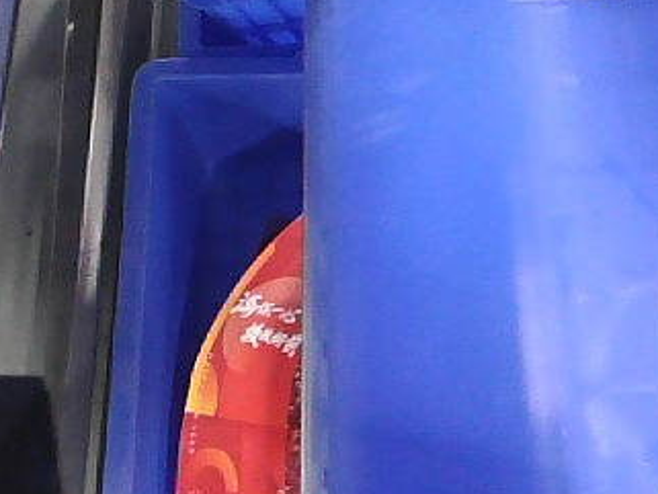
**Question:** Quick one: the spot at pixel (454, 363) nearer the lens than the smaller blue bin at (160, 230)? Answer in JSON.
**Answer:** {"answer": true}

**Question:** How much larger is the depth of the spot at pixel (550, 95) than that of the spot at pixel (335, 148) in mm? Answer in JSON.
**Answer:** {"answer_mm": 166}

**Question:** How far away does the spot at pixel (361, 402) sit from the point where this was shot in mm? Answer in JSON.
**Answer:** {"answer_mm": 114}

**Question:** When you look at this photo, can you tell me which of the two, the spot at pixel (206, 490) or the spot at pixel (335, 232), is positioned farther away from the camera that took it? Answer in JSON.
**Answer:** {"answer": "spot at pixel (206, 490)"}

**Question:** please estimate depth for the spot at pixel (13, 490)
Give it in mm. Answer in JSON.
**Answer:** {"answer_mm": 108}

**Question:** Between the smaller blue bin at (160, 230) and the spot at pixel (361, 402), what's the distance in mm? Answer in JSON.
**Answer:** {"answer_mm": 596}

